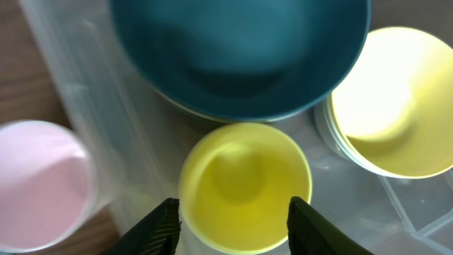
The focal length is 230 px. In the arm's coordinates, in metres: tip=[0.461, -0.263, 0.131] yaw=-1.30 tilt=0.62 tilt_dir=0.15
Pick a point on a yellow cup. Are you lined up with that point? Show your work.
Yellow cup: at (243, 185)
Where the gripper would land, going straight down: (216, 187)
Offset right in the image ≈ 0.023 m
Offset up in the image ≈ 0.001 m
Image right, in the arm's axes = (cos(yaw), sin(yaw)) = (cos(-1.30), sin(-1.30)) = (0.267, -0.964)
Image up, in the arm's axes = (-sin(yaw), cos(yaw)) = (0.964, 0.267)
Move = offset right × image right + offset up × image up = 0.023 × (0.267, -0.964) + 0.001 × (0.964, 0.267) = (0.007, -0.022) m
New position = tip + move = (0.461, -0.263) + (0.007, -0.022) = (0.468, -0.285) m
Length of the move = √(0.007² + (-0.022)²) = 0.023 m
Lined up (within 0.02 m)? 0.023 ≥ 0.02, so no
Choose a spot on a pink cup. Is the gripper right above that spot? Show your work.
Pink cup: at (39, 185)
Where the gripper would land, going straight down: (216, 187)
Offset right in the image ≈ -0.137 m
Offset up in the image ≈ 0.001 m
Image right, in the arm's axes = (cos(yaw), sin(yaw)) = (cos(-1.30), sin(-1.30)) = (0.267, -0.964)
Image up, in the arm's axes = (-sin(yaw), cos(yaw)) = (0.964, 0.267)
Move = offset right × image right + offset up × image up = -0.137 × (0.267, -0.964) + 0.001 × (0.964, 0.267) = (-0.036, 0.132) m
New position = tip + move = (0.461, -0.263) + (-0.036, 0.132) = (0.425, -0.131) m
Length of the move = √((-0.036)² + 0.132²) = 0.137 m
Lined up (within 0.02 m)? 0.137 ≥ 0.02, so no
